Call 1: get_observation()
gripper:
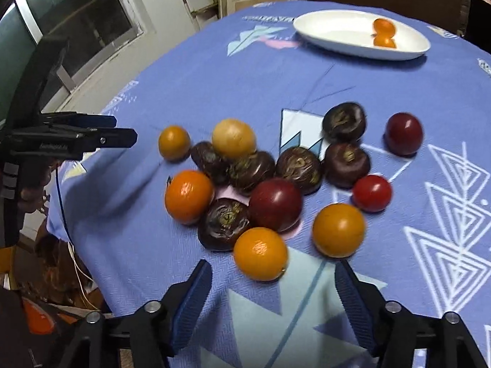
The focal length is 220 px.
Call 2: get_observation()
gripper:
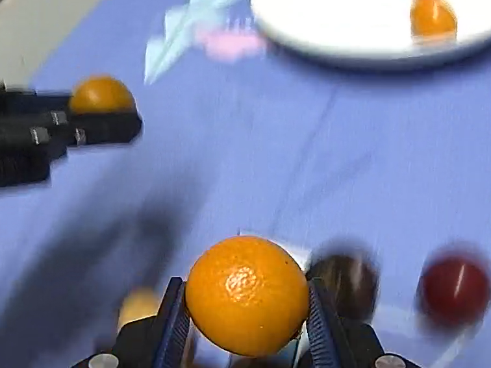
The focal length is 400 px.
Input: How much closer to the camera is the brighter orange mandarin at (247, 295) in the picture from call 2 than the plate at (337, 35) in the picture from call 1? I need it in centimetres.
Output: 20.7 centimetres
